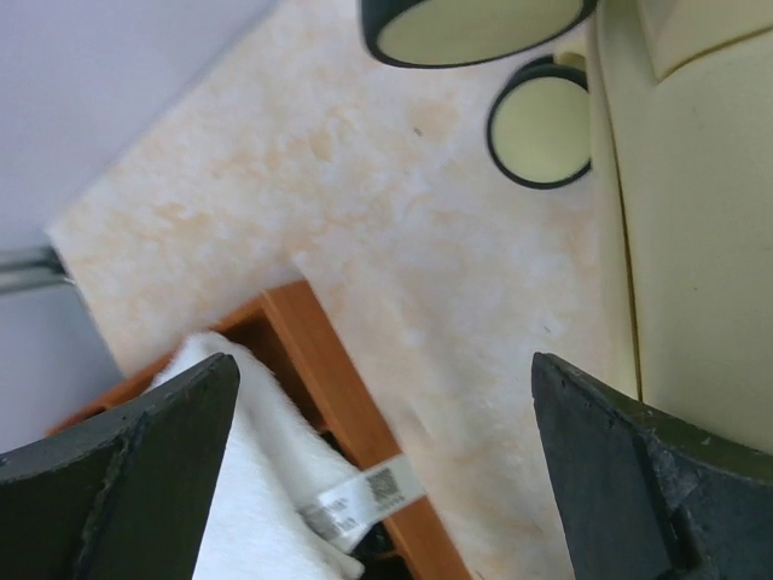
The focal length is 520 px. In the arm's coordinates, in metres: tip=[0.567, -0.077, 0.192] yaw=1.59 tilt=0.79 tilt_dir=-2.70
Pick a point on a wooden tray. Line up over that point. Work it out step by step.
Wooden tray: at (279, 325)
Spot straight below the gripper: (494, 280)
Gap right in the image: about -0.109 m
Gap up in the image: about -0.025 m
Image right, in the arm's axes = (cos(yaw), sin(yaw)) = (cos(1.59), sin(1.59)) = (-0.019, 1.000)
Image up, in the arm's axes = (-sin(yaw), cos(yaw)) = (-1.000, -0.019)
Move = gap right * image right + gap up * image up = -0.109 * (-0.019, 1.000) + (-0.025) * (-1.000, -0.019) = (0.027, -0.109) m
Target = tip + move = (0.567, -0.077) + (0.027, -0.109) = (0.594, -0.186) m
Distance to move = sqrt(0.027^2 + (-0.109)^2) = 0.112 m
Lined up to begin with (within 0.02 m)? 0.112 >= 0.02, so no
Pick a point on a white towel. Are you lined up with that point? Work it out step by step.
White towel: at (283, 465)
Spot straight below the gripper: (494, 280)
Gap right in the image: about -0.092 m
Gap up in the image: about -0.093 m
Image right, in the arm's axes = (cos(yaw), sin(yaw)) = (cos(1.59), sin(1.59)) = (-0.019, 1.000)
Image up, in the arm's axes = (-sin(yaw), cos(yaw)) = (-1.000, -0.019)
Move = gap right * image right + gap up * image up = -0.092 * (-0.019, 1.000) + (-0.093) * (-1.000, -0.019) = (0.095, -0.090) m
Target = tip + move = (0.567, -0.077) + (0.095, -0.090) = (0.662, -0.167) m
Distance to move = sqrt(0.095^2 + (-0.090)^2) = 0.131 m
Lined up (within 0.02 m)? 0.131 >= 0.02, so no
